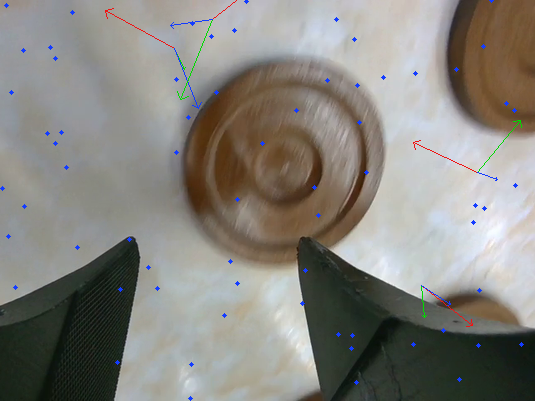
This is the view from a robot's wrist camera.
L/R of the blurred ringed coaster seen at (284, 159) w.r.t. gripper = Right
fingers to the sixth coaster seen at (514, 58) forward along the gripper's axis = 4.1 inches
